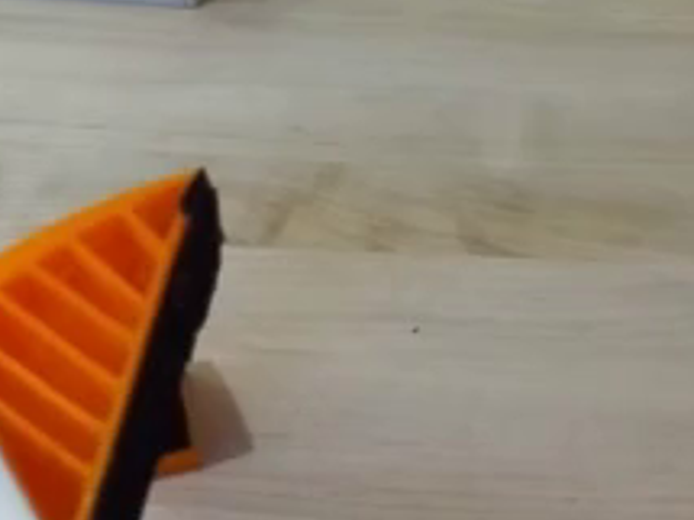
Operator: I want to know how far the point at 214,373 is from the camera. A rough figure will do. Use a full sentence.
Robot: The point at 214,373 has a depth from the camera of 372 millimetres.
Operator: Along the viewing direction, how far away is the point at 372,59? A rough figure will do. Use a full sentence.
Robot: The range from the camera to the point at 372,59 is 482 millimetres.
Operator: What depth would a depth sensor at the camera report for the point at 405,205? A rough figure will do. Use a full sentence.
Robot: The point at 405,205 appears at a camera distance of 419 millimetres.
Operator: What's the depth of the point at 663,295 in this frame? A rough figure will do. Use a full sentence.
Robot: As far as I can tell, the point at 663,295 is 379 millimetres from the camera.
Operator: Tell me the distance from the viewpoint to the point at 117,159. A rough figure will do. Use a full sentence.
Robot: In camera coordinates, the point at 117,159 has a depth of 448 millimetres.
